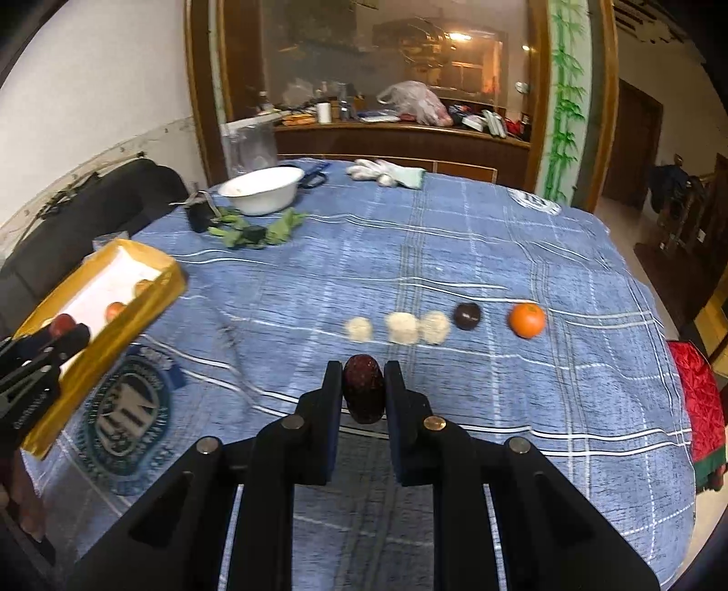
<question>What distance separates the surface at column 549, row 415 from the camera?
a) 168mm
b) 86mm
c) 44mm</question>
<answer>a</answer>
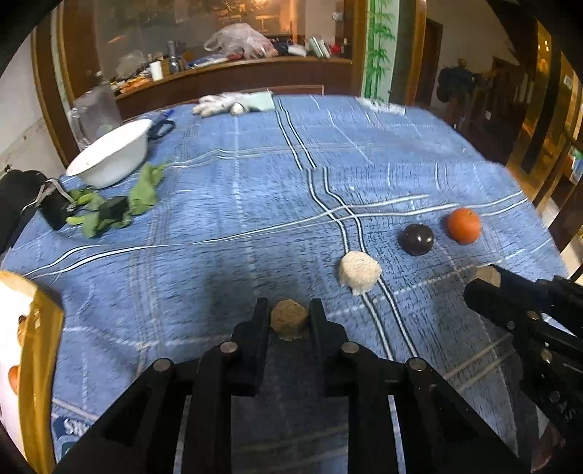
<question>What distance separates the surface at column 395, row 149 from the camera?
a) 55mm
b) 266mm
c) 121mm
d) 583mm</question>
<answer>b</answer>
